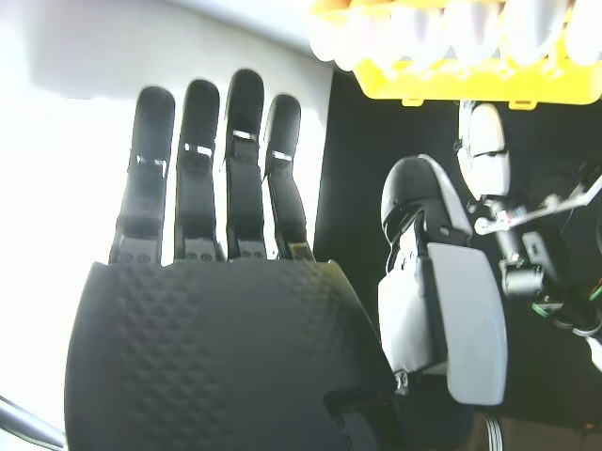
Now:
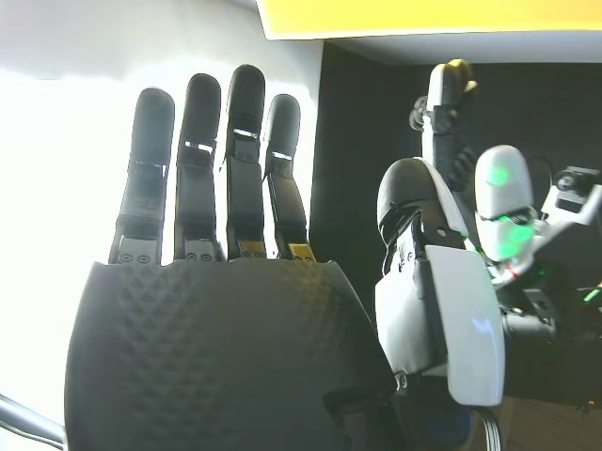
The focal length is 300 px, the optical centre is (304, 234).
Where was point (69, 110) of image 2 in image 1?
[87, 122]
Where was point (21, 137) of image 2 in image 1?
[40, 147]
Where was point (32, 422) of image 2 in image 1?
[34, 426]
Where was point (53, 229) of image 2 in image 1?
[65, 236]
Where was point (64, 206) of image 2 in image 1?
[77, 214]
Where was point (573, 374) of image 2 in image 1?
[570, 394]
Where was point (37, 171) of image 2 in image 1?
[53, 180]
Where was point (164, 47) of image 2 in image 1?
[179, 65]
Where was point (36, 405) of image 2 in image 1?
[37, 410]
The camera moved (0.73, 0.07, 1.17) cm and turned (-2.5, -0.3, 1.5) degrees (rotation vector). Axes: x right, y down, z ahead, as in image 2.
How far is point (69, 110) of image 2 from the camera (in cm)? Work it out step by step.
Same point in image 1: (87, 122)
Lens distortion: too large to triangulate
Depth ≈ 30.3 cm
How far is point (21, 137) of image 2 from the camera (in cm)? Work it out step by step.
Same point in image 1: (40, 147)
Lens distortion: too large to triangulate
Depth ≈ 28.0 cm
